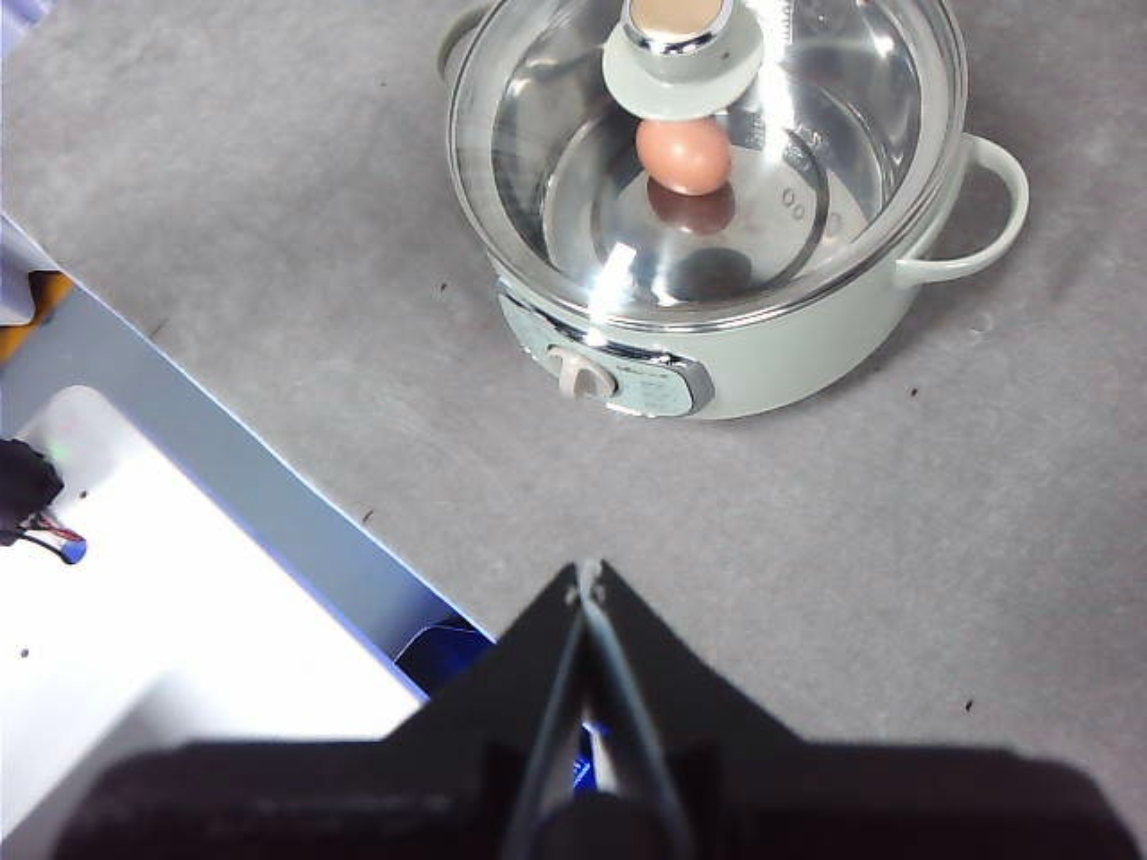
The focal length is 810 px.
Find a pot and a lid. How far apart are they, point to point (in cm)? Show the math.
Pot: pixel (789, 359), depth: about 38.1 cm
Lid: pixel (861, 108), depth: about 43.3 cm
Gap across the image: about 14.7 cm
Depth gap = 43.3 - 38.1 = 5.2 cm
Straight-line distance = sqrt(gap across the image^2 + depth gap^2) = sqrt(14.7^2 + 5.2^2) = 15.6 cm
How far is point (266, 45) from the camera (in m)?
0.637
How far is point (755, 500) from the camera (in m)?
0.454
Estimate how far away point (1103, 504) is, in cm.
41.9
